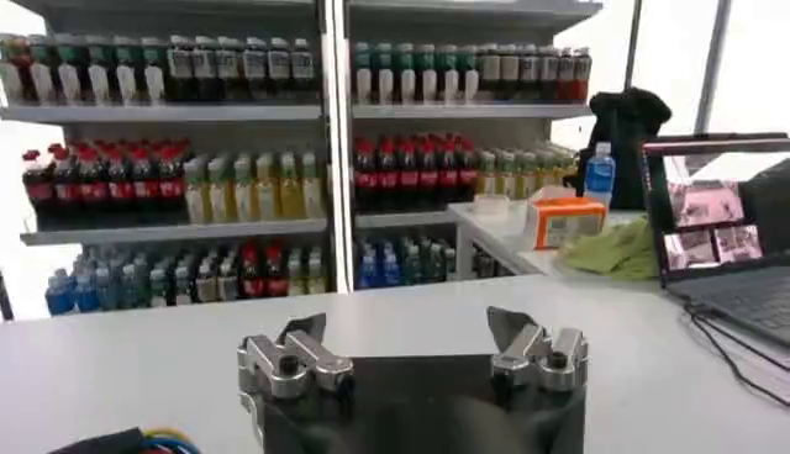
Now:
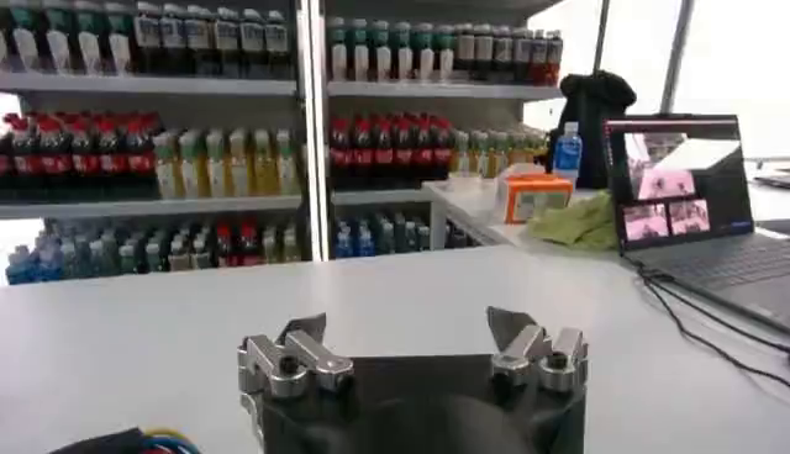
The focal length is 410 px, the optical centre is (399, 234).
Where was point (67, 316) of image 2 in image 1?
[89, 352]
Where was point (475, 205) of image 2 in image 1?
[503, 229]
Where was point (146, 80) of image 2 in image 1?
[178, 109]
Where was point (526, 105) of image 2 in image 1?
[554, 123]
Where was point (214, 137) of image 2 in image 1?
[241, 162]
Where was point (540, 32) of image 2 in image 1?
[566, 50]
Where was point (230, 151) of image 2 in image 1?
[256, 175]
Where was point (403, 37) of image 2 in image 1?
[427, 59]
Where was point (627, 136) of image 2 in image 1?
[666, 159]
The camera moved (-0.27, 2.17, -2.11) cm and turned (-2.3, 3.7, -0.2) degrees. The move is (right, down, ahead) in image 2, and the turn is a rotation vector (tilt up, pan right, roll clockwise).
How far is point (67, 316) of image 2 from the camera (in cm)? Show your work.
Match in image 1: (89, 352)
Lens distortion: small
With the camera's turn undone = (89, 352) rotated by (2.3, -3.7, 0.2) degrees = (49, 339)
Shift in y = 339 - 316 = 23 px
Pixels from centre = 339 - 234 = 105 px
Depth = (focal length * move down - pixels from centre * move ahead) / shift = (410 * 2.17 - 105 * (-2.11)) / 23 = (889.7 - (-221.55)) / 23 = 1111.25 / 23 = 48.3 cm
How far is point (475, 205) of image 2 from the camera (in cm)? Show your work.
Match in image 1: (503, 229)
Lens distortion: small
With the camera's turn undone = (503, 229) rotated by (2.3, -3.7, 0.2) degrees = (475, 213)
Shift in y = 213 - 205 = 8 px, too small to triangulate
Depth ~ 103.5 cm
